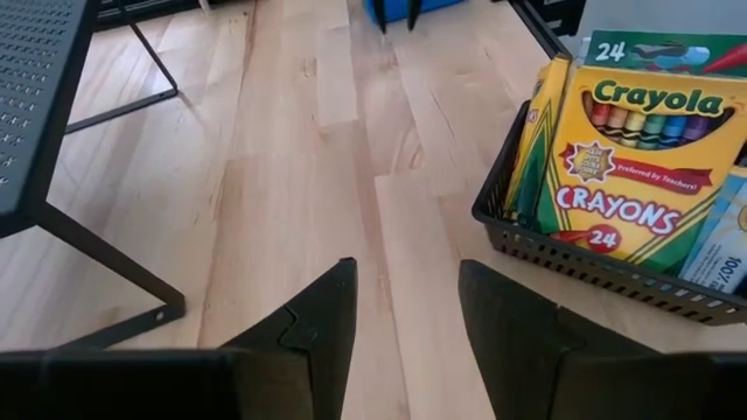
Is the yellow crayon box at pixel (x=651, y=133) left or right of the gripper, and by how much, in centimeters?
11.8 centimeters to the right

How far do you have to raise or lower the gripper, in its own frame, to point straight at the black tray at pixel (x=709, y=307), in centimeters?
5.4 centimeters down

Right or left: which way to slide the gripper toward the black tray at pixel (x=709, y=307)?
right

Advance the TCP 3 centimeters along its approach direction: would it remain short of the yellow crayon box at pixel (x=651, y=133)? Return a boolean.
true

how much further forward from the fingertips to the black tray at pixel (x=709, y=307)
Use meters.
0.065 meters

